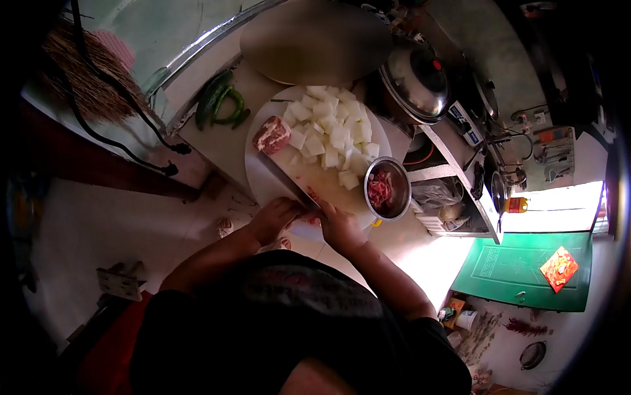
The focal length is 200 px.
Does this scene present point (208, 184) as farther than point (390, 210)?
Yes

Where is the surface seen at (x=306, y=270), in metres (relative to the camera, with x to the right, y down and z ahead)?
(-0.012, 0.129, 0.306)

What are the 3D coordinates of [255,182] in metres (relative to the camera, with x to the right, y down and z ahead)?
(-0.127, -0.016, 0.431)

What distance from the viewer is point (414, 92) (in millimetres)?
545

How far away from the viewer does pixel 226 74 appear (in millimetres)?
403

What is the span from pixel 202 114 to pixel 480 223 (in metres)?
1.866

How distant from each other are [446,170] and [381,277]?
918 mm

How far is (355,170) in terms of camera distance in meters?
0.503

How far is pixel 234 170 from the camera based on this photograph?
445 millimetres

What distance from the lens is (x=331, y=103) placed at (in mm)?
466

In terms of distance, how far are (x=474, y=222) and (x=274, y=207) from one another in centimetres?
164.4

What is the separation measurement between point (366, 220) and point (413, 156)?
2.626 ft

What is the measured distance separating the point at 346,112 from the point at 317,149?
0.131m

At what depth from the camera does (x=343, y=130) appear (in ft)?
1.557

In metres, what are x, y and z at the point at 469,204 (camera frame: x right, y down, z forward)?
(1.234, 0.119, 1.247)

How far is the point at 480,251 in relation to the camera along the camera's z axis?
5.487 ft

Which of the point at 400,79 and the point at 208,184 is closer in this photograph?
the point at 400,79

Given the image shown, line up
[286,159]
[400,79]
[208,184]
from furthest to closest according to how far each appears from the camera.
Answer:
[208,184]
[400,79]
[286,159]

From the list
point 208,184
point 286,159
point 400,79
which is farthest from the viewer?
point 208,184

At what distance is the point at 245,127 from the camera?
447 mm

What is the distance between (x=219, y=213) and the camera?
109.2cm

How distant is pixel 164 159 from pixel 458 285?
2675 millimetres

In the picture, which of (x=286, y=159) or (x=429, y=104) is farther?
(x=429, y=104)
